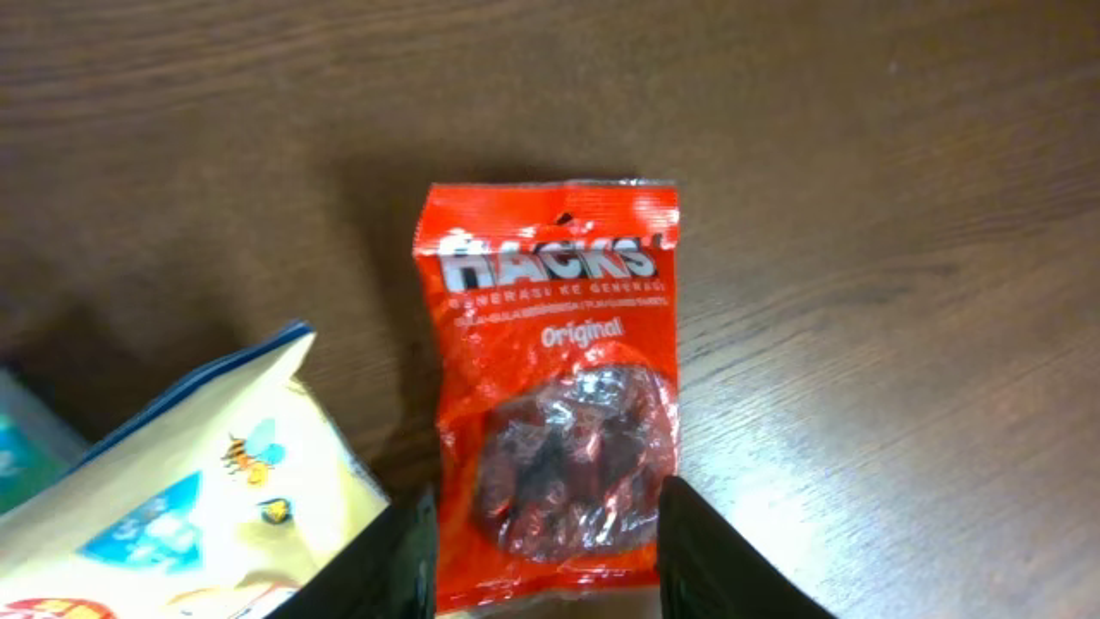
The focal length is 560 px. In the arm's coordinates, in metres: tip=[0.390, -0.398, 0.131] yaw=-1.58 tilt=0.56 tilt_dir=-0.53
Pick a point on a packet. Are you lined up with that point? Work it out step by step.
Packet: pixel (208, 508)
Where the gripper would land: (460, 415)
Offset right in the picture ≈ -0.070 m
Offset up in the picture ≈ -0.019 m
Picture right, in the arm's axes = (cos(yaw), sin(yaw)) = (cos(-1.58), sin(-1.58)) = (-0.009, -1.000)
Picture up, in the arm's axes = (-sin(yaw), cos(yaw)) = (1.000, -0.009)
Move = offset right * picture right + offset up * picture up = -0.070 * (-0.009, -1.000) + (-0.019) * (1.000, -0.009) = (-0.018, 0.070) m
New position = tip + move = (0.390, -0.398) + (-0.018, 0.070) = (0.372, -0.328) m
Length of the move = sqrt((-0.018)^2 + 0.070^2) = 0.072 m
Lined up (within 0.02 m)? 0.072 >= 0.02, so no
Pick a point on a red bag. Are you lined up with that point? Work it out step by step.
Red bag: pixel (543, 257)
Where the gripper would land: (460, 415)
Offset right in the picture ≈ 0.029 m
Offset up in the picture ≈ 0.054 m
Picture right, in the arm's axes = (cos(yaw), sin(yaw)) = (cos(-1.58), sin(-1.58)) = (-0.009, -1.000)
Picture up, in the arm's axes = (-sin(yaw), cos(yaw)) = (1.000, -0.009)
Move = offset right * picture right + offset up * picture up = 0.029 * (-0.009, -1.000) + 0.054 * (1.000, -0.009) = (0.054, -0.029) m
New position = tip + move = (0.390, -0.398) + (0.054, -0.029) = (0.444, -0.427) m
Length of the move = sqrt(0.054^2 + (-0.029)^2) = 0.061 m
Lined up (within 0.02 m)? 0.061 >= 0.02, so no
